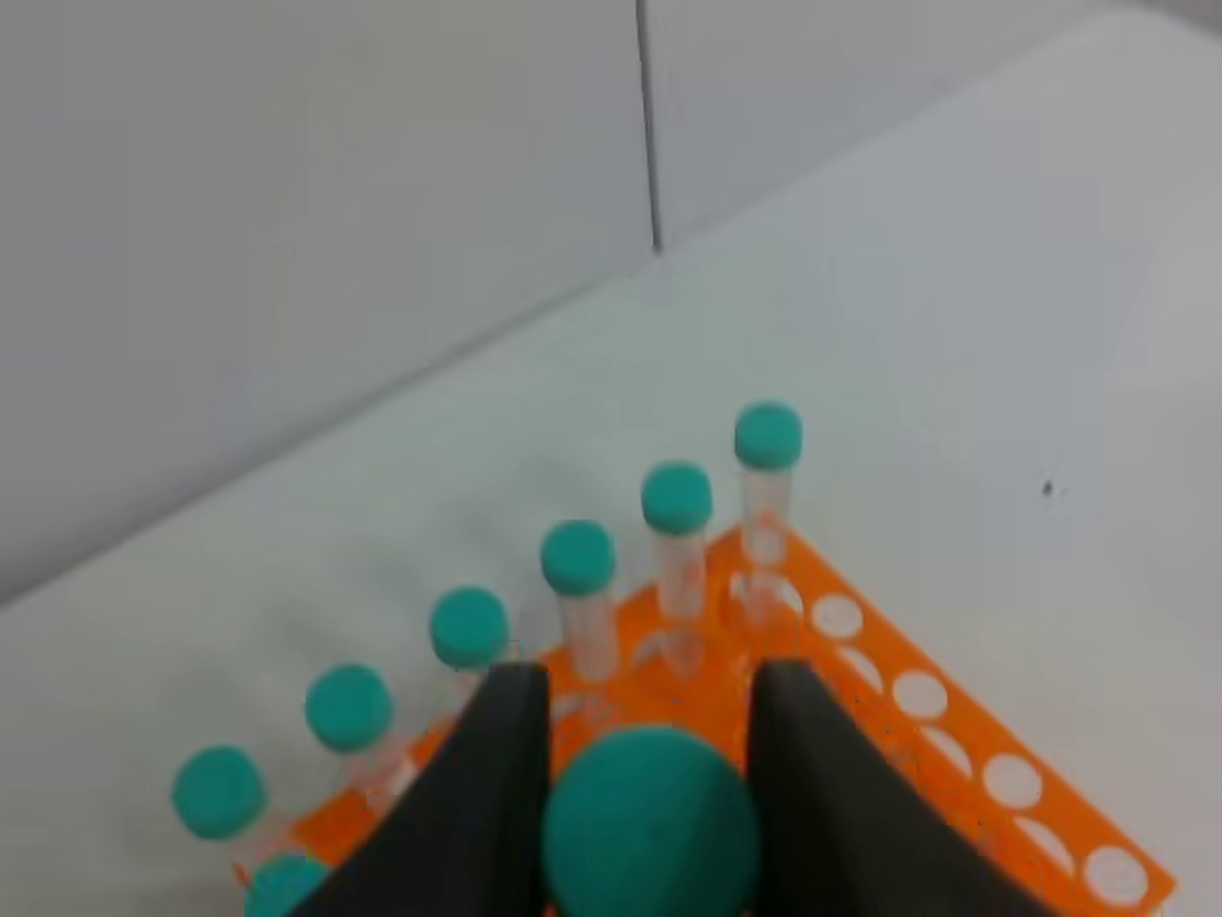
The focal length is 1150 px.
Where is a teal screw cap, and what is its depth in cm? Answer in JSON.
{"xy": [350, 705], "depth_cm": 28.3}
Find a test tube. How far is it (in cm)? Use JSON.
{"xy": [770, 425], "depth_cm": 33.7}
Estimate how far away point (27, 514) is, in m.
0.440
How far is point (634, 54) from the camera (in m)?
0.493
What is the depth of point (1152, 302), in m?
0.544
